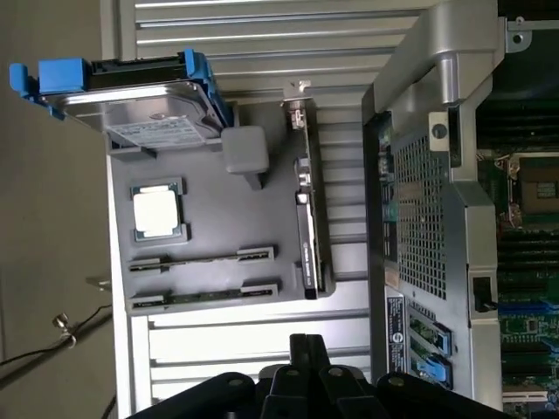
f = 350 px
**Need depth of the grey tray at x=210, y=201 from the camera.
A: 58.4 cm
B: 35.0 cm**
B

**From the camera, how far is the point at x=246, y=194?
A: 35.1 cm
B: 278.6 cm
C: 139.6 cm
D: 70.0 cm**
A

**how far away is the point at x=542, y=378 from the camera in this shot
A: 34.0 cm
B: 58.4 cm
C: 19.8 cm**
A

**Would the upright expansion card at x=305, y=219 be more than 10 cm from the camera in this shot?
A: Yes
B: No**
A

